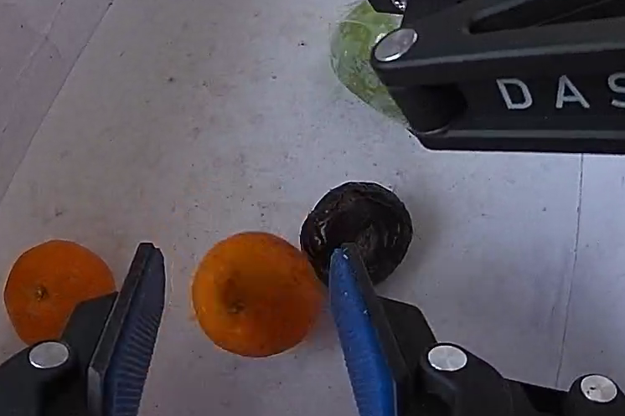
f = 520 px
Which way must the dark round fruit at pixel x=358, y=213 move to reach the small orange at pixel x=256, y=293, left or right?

left

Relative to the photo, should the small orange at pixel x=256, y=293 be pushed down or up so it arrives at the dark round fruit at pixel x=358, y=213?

up

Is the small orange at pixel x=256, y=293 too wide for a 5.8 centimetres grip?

no

